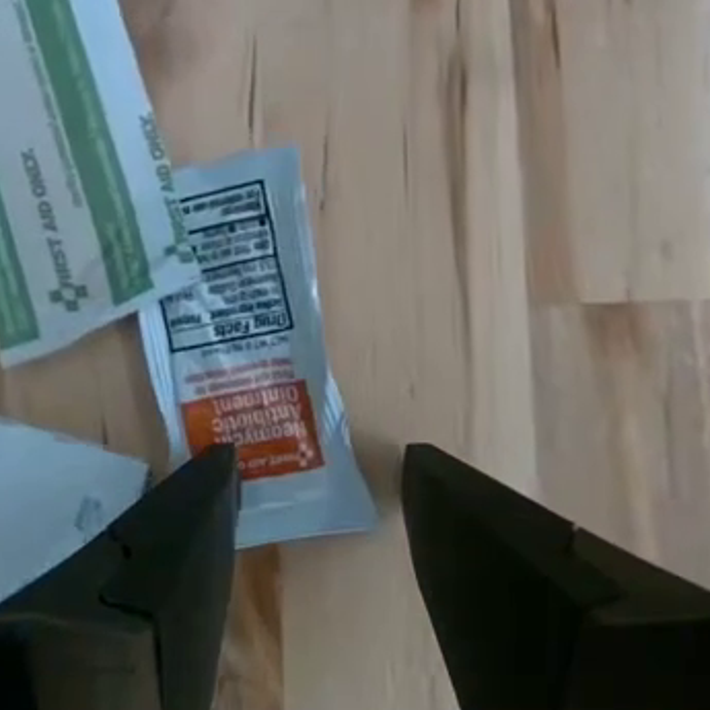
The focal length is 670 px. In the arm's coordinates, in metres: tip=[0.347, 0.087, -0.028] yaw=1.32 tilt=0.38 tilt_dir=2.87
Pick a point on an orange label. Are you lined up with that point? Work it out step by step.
Orange label: at (256, 429)
Spot straight below the gripper: (328, 467)
Offset right in the picture ≈ -0.011 m
Offset up in the picture ≈ 0.008 m
Picture right, in the arm's axes = (cos(yaw), sin(yaw)) = (cos(1.32), sin(1.32)) = (0.248, 0.969)
Picture up, in the arm's axes = (-sin(yaw), cos(yaw)) = (-0.969, 0.248)
Move = offset right * picture right + offset up * picture up = -0.011 * (0.248, 0.969) + 0.008 * (-0.969, 0.248) = (-0.010, -0.009) m
Goal = tip + move = (0.347, 0.087) + (-0.010, -0.009) = (0.337, 0.078) m
Distance to move = sqrt((-0.010)^2 + (-0.009)^2) = 0.013 m
Lined up (within 0.02 m)? 0.013 < 0.02, so yes
